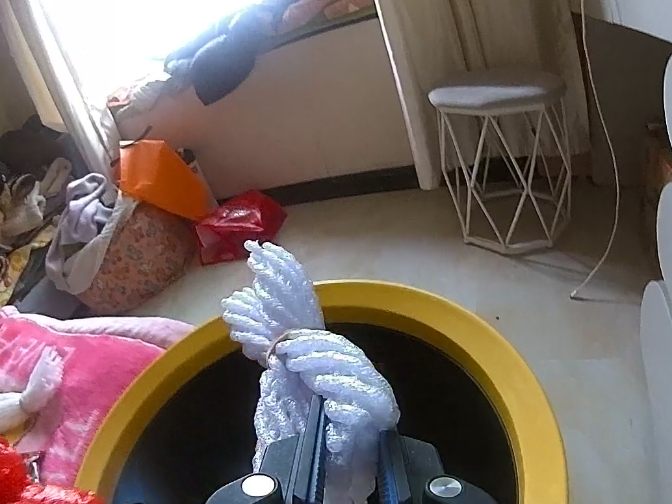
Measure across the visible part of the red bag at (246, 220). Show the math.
Physical size ~ 36.2 cm
Edges: (200, 254), (274, 201)
Apparent size = sqrt((274 - 200)**2 + (254 - 201)**2) = 91 px
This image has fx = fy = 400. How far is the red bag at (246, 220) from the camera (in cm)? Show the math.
Depth = focal length * physical size / apparent size = 400 * 36.2 / 91 = 159.1 cm
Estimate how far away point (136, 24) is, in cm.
156.4
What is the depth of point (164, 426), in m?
0.25
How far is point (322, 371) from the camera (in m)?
0.13
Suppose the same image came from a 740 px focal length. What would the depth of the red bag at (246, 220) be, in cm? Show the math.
Depth = focal length * physical size / apparent size = 740 * 36.2 / 91 = 294.4 cm
